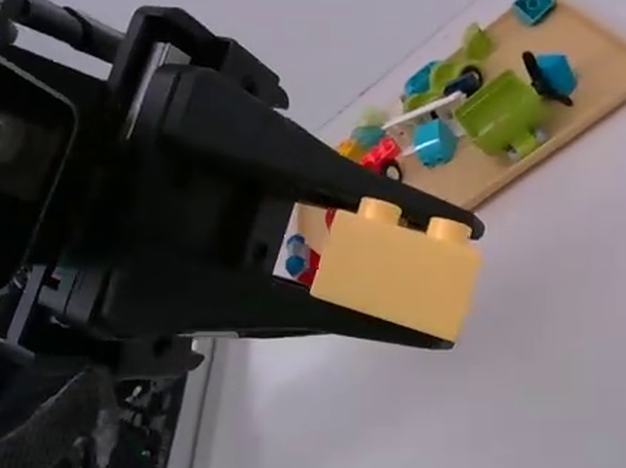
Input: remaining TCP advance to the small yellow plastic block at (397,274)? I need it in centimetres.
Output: I'd say 2.9 cm.
